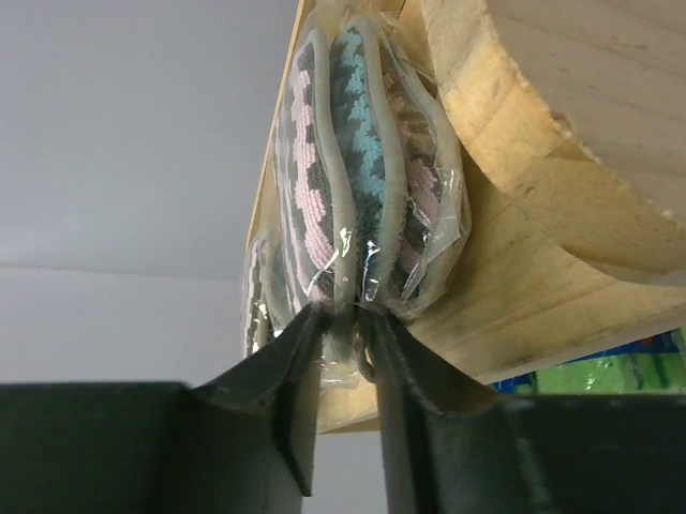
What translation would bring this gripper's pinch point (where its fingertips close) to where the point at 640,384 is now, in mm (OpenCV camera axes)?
(178, 56, 106)

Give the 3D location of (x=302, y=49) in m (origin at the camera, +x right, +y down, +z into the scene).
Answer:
(-0.019, -0.083, 0.163)

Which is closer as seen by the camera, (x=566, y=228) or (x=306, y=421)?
(x=566, y=228)

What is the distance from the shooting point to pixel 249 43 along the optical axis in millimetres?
395

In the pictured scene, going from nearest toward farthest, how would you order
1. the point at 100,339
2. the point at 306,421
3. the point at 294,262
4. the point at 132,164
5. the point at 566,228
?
the point at 566,228, the point at 306,421, the point at 294,262, the point at 132,164, the point at 100,339

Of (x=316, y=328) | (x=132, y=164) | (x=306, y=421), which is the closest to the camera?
(x=306, y=421)

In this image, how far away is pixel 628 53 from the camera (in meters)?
0.069

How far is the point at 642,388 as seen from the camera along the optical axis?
255 millimetres

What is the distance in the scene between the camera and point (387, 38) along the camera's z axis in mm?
155

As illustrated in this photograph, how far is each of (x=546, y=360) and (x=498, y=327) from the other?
0.72 inches

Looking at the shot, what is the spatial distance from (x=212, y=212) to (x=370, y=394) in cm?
49.8

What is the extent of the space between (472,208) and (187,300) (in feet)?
2.458

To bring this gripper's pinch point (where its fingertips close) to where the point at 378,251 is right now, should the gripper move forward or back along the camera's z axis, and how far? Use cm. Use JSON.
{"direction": "back", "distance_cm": 2.4}

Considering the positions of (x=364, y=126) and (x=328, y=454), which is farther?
(x=328, y=454)

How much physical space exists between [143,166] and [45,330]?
386mm

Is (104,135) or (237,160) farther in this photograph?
(237,160)

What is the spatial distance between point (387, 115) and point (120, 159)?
0.497m

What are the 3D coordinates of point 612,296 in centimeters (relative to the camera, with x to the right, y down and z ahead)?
(6.1, 0.8, 9.7)

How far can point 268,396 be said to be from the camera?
0.226 feet

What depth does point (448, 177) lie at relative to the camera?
0.431 feet

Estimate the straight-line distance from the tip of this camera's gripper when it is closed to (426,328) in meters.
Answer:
0.046

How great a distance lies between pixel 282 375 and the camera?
84 millimetres

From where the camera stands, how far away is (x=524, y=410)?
0.108ft

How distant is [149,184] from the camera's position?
0.574 meters

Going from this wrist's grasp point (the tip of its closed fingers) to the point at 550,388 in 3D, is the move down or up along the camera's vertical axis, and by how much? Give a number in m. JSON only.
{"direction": "down", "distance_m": 0.072}

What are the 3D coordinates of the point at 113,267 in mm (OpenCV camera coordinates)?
(-433, 6, 760)

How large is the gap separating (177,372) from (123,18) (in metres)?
0.568
